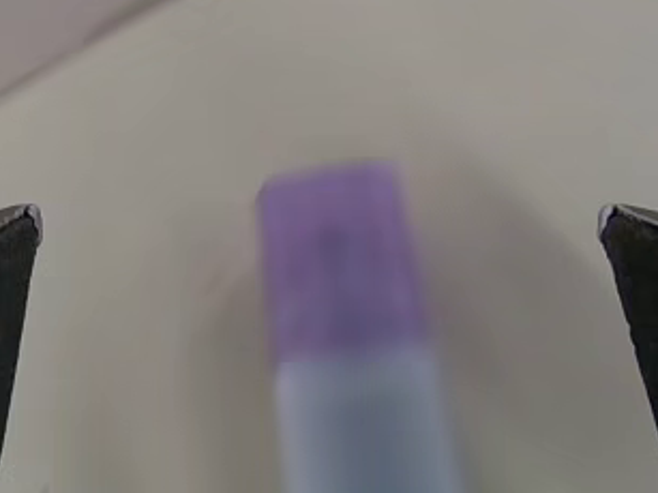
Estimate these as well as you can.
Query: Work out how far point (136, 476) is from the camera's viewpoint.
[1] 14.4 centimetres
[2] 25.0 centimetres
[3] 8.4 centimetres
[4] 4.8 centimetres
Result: [1]
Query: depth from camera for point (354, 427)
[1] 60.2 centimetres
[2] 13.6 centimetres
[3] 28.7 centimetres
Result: [2]
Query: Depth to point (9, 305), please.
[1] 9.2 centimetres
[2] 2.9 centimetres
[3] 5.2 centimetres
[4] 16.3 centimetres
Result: [1]
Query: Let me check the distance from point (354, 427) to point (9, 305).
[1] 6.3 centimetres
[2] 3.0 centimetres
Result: [1]
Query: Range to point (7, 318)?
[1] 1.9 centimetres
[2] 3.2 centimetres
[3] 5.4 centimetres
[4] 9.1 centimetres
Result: [4]
